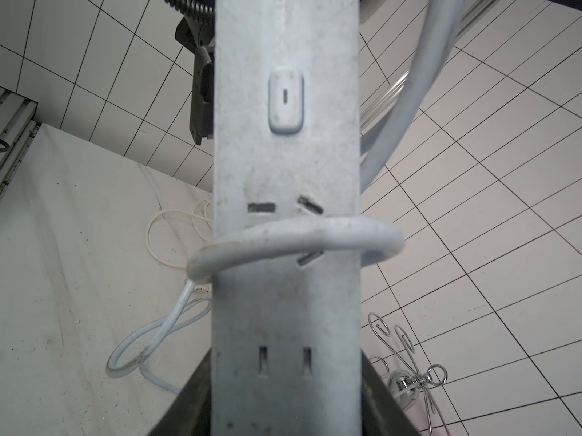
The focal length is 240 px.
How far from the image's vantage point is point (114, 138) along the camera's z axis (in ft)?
2.10

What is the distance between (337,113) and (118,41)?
0.64 meters

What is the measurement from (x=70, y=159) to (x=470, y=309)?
2.946 feet

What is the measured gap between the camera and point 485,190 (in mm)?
552

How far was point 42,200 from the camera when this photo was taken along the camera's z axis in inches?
17.11

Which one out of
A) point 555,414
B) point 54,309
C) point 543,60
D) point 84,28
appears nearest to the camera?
point 54,309

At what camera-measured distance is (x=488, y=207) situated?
54.0 cm

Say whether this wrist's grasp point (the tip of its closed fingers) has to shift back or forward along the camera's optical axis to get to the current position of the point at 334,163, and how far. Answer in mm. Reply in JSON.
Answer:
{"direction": "back", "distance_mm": 18}

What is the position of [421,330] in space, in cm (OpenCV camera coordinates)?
(29.4, 23.7, 56.2)

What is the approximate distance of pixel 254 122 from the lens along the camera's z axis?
0.08 meters

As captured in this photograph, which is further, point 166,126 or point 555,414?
point 166,126

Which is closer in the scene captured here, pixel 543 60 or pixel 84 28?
pixel 84 28

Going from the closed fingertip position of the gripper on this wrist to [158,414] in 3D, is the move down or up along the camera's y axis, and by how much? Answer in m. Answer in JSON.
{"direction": "down", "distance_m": 0.246}

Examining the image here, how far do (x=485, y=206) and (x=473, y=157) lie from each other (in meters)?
0.12

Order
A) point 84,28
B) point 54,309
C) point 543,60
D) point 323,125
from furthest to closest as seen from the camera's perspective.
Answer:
point 543,60 > point 84,28 > point 54,309 > point 323,125

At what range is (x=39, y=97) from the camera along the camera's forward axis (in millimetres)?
524

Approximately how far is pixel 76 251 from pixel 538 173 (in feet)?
2.93

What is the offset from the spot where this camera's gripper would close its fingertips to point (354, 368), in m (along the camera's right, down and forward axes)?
(0.023, -0.004, -0.014)

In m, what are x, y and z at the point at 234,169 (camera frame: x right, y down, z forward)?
(-0.018, -0.014, 0.078)

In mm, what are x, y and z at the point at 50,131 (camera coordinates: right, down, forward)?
(-531, -179, 521)

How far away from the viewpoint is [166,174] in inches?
27.78

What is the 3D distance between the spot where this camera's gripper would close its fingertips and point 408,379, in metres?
0.45

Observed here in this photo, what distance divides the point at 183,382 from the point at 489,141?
2.606ft

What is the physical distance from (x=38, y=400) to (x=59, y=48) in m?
0.58

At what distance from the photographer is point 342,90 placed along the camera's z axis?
0.258 feet

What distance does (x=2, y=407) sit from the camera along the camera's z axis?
0.28 m

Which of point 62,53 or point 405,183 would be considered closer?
point 62,53
